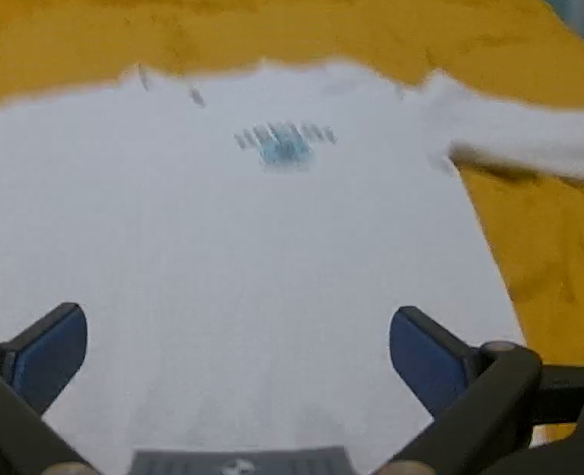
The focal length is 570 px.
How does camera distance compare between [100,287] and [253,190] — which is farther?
[253,190]

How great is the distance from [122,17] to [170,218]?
75.6 cm

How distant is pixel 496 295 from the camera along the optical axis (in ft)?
1.057

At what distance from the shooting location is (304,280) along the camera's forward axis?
35.7cm

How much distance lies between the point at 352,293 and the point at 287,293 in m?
0.039

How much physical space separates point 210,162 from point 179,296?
20.6 cm

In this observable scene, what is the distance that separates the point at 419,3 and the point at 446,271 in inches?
31.65

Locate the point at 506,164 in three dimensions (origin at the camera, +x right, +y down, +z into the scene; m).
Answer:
(0.192, -0.061, 0.482)

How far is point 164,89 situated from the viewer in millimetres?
689

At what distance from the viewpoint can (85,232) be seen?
40.7 cm

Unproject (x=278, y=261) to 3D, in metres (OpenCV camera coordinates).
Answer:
(-0.009, 0.016, 0.377)

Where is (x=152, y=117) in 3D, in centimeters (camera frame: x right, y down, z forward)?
(-15.6, -13.4, 61.9)

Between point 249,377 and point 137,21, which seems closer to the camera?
point 249,377

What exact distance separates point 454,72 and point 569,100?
15.5 cm

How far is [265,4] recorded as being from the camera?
3.392 ft

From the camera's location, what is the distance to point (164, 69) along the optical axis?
0.759 m

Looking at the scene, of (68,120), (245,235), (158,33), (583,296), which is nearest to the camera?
(583,296)

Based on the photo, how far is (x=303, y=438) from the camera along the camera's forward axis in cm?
25.2

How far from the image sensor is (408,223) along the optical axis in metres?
0.408

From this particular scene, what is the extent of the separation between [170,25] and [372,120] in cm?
53.0

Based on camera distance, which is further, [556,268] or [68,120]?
[68,120]

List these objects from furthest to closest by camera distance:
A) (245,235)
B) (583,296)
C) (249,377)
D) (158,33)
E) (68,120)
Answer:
(158,33), (68,120), (245,235), (583,296), (249,377)

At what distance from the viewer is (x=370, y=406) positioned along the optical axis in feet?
0.877
